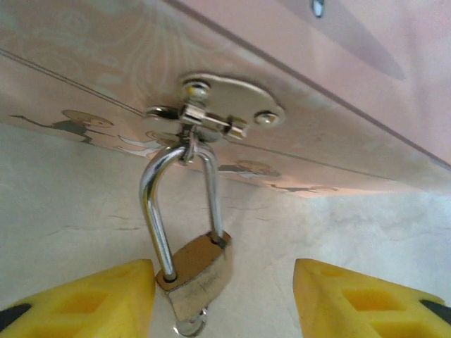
### L/R offset to the brass padlock at pixel (193,276) from the tips in millimeters? Just the number. Positive means left.
9

